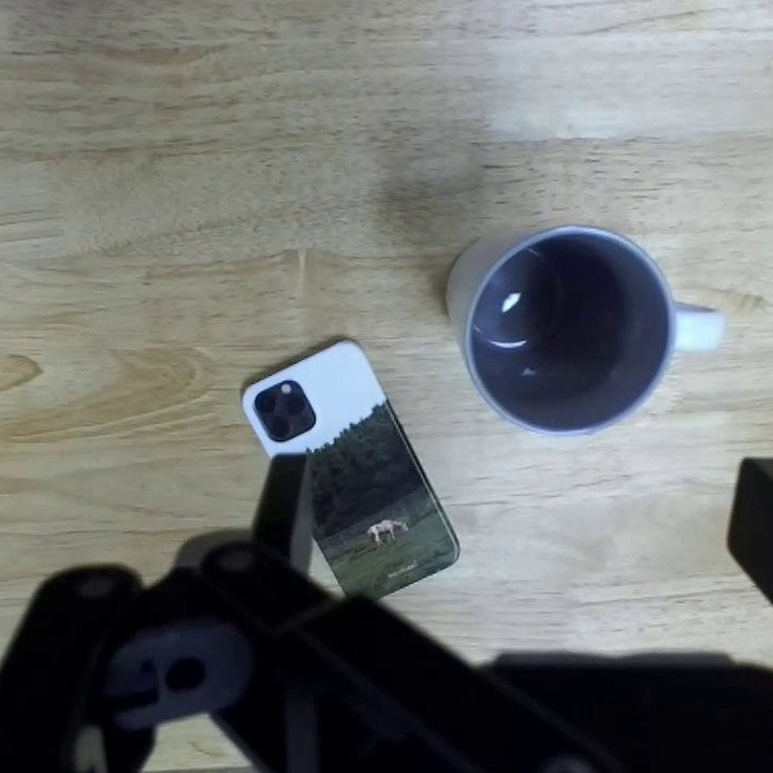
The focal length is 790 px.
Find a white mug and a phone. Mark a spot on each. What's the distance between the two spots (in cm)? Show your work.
White mug: pixel (569, 331), depth ≈ 42.0 cm
Phone: pixel (375, 483), depth ≈ 44.9 cm
Offset across the image ≈ 13.4 cm
Depth offset = 44.9 - 42.0 = 2.9 cm
Total distance = √(offset across the image² + depth offset²) = √(13.4² + 2.9²) = 13.7 cm
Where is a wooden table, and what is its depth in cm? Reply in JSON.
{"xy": [10, 205], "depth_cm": 41.4}
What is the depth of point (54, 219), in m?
0.42
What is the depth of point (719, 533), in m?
0.47
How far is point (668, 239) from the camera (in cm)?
42.8
